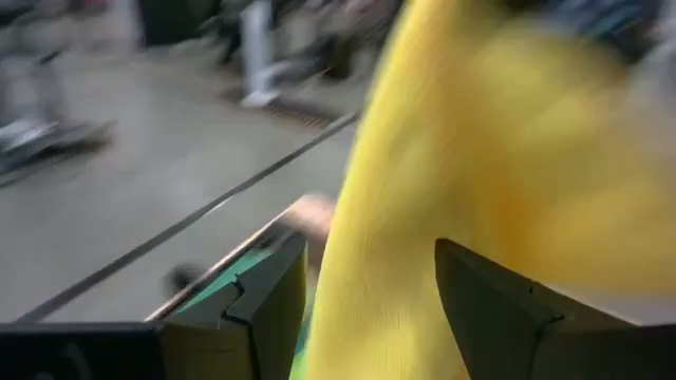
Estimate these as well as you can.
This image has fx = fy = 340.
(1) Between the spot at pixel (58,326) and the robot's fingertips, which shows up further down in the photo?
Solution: the spot at pixel (58,326)
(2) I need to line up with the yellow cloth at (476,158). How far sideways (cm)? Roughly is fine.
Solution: 3 right
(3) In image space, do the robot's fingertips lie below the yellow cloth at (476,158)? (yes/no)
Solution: yes
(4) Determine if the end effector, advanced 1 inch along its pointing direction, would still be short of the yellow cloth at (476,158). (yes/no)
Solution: no
